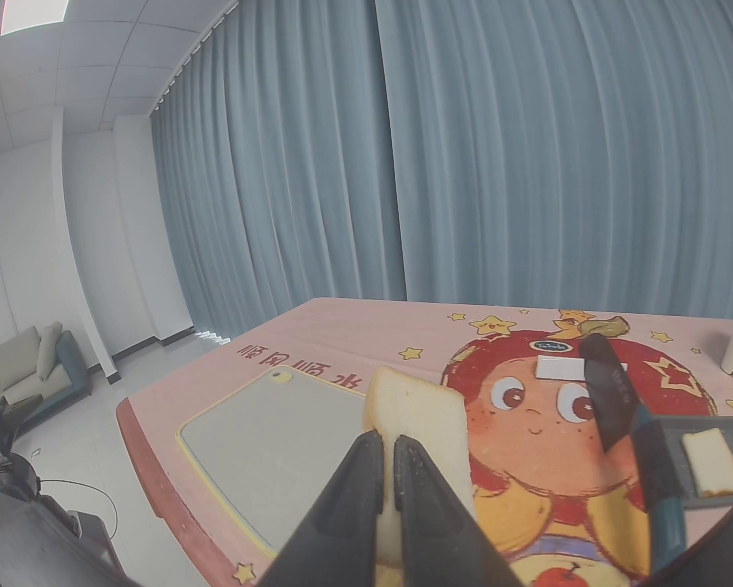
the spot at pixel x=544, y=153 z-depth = 71.4 cm
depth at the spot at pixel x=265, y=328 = 60.5 cm
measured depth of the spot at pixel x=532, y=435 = 19.8 cm
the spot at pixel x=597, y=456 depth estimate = 14.8 cm
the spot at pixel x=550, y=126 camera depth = 66.7 cm
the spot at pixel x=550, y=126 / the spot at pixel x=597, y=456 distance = 99.3 cm
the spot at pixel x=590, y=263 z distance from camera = 72.5 cm
